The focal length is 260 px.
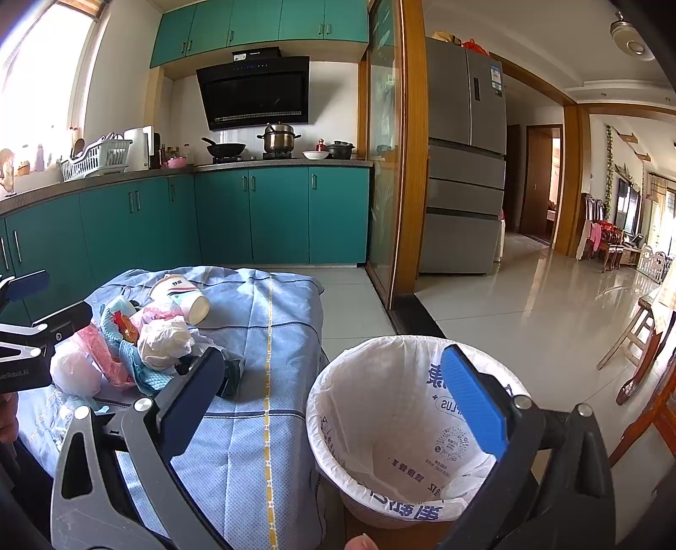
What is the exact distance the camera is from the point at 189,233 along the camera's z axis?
158.3cm

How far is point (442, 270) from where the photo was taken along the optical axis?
183.0cm

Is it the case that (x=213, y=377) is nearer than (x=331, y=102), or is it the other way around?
(x=213, y=377)

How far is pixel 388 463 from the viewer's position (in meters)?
0.363

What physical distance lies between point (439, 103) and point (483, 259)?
1.228 m

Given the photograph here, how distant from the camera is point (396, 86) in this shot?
1104mm

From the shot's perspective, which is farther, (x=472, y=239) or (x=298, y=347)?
(x=472, y=239)

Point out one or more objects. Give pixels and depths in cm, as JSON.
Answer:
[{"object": "white liner", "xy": [406, 423], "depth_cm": 39.1}, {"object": "grey fridge", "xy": [465, 169], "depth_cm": 155.4}]

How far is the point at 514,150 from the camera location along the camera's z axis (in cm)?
343.2

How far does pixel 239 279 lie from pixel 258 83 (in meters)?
1.847

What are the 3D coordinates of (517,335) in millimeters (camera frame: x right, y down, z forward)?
(1017, 337, 1160)

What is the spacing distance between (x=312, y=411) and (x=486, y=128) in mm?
2022

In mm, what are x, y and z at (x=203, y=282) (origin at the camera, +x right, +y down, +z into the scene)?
(-276, 16, 500)

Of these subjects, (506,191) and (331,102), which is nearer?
(331,102)

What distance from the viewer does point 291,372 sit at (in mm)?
291

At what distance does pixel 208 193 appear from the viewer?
5.370 ft

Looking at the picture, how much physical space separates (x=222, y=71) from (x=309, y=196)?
4.169 ft

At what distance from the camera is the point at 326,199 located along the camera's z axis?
1742mm
